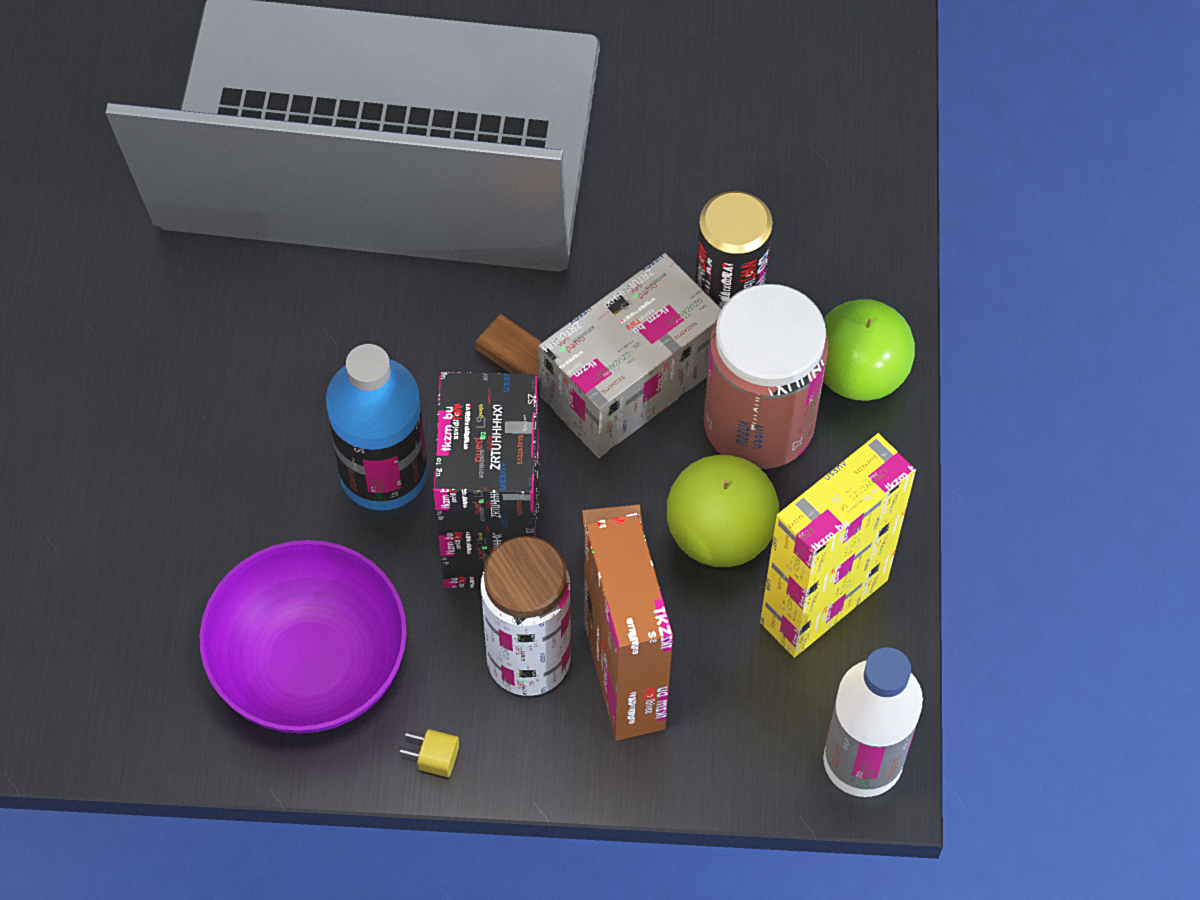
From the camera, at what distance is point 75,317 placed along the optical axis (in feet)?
6.64

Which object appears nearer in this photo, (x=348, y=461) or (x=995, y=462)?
(x=348, y=461)

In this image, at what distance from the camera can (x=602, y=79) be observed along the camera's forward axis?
2.13 metres

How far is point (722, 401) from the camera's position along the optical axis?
1900mm

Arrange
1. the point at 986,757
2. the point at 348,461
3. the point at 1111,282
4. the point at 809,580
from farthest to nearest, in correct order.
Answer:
the point at 1111,282, the point at 986,757, the point at 348,461, the point at 809,580

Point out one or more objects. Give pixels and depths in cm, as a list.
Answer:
- box (484, 468): 178.7 cm

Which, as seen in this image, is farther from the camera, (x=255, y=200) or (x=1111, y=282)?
(x=1111, y=282)

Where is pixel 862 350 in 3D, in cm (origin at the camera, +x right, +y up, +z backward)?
(19.4, 7.3, -194.0)

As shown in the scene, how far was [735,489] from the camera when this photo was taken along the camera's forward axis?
187.8cm

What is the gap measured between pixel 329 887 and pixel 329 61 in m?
0.85

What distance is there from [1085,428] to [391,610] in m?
1.13

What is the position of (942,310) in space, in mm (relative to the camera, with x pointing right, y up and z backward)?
(370, 151, -2844)

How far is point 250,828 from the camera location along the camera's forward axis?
257.2 cm

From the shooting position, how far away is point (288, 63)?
2120 mm

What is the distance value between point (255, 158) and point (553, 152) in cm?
22.5

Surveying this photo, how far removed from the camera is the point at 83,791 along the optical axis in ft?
6.07

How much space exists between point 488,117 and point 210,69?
0.752 feet

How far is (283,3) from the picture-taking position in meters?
2.15
